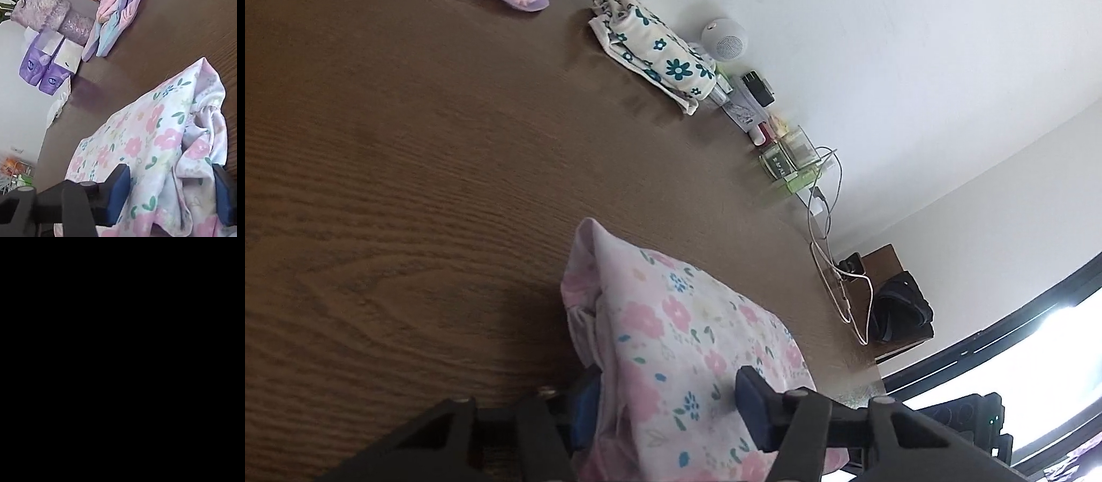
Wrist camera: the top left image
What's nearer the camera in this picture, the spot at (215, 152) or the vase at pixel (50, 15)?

spot at (215, 152)

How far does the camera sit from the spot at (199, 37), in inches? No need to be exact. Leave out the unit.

10

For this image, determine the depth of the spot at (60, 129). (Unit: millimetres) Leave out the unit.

645

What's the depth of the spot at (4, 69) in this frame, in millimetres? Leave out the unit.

1176

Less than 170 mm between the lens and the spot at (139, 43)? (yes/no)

No.

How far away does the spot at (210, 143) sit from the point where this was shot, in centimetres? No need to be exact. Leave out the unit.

13

